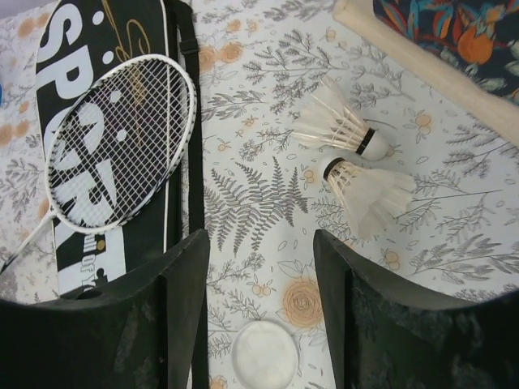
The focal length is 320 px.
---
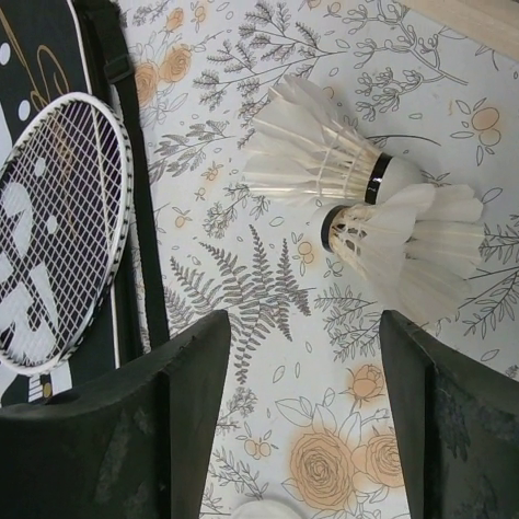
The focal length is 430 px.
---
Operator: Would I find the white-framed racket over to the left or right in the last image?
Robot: left
